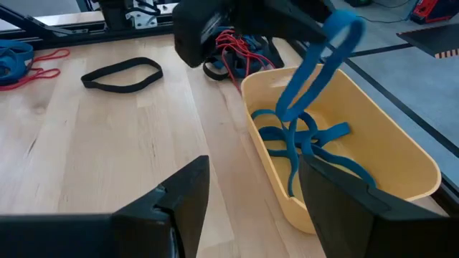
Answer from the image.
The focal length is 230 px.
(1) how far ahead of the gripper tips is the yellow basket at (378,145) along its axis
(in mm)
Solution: 150
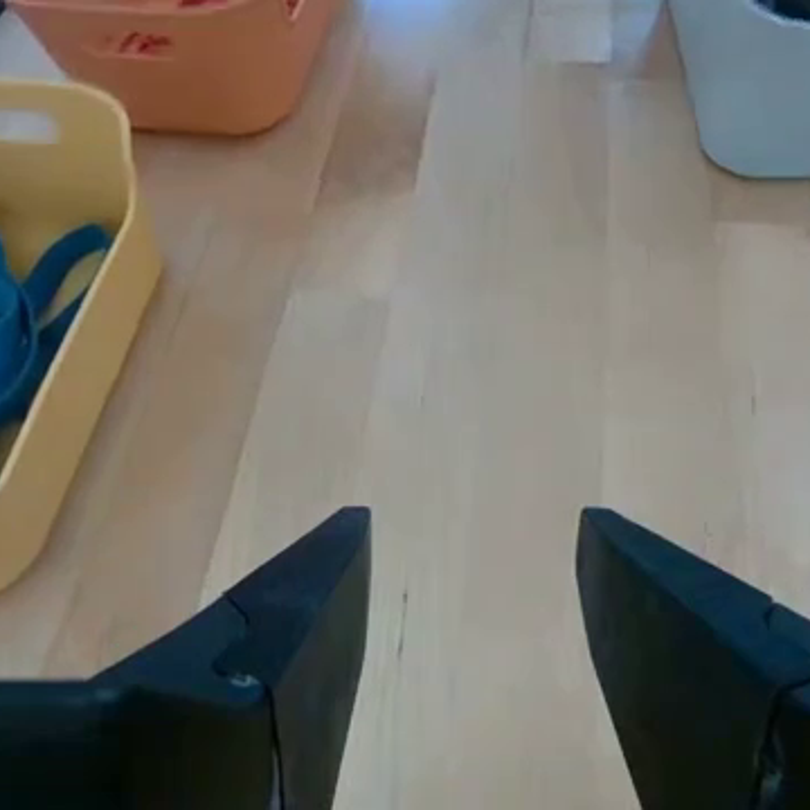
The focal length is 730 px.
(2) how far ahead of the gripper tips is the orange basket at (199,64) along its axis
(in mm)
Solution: 278
